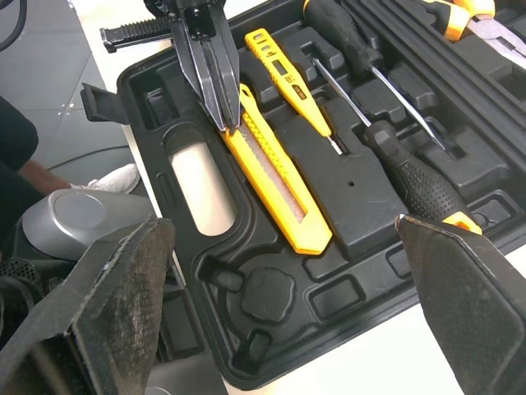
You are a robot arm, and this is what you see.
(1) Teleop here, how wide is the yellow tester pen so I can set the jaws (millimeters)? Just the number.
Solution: 16
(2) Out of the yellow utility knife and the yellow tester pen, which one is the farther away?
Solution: yellow tester pen
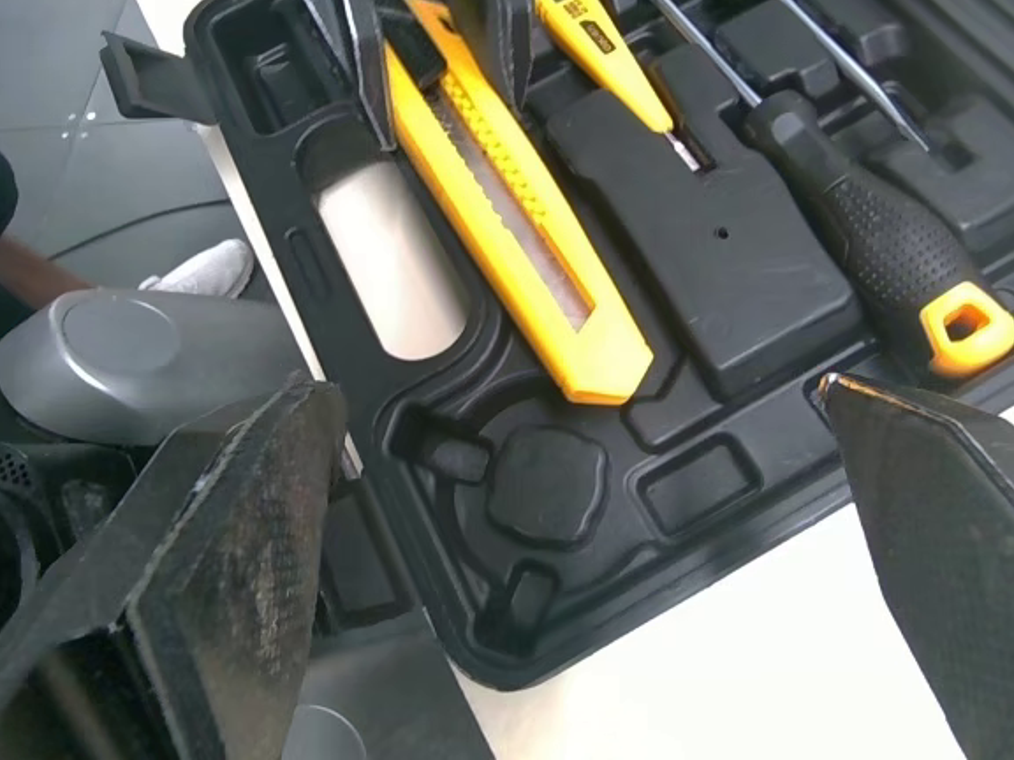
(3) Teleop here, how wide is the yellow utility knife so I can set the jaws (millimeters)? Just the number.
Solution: 28
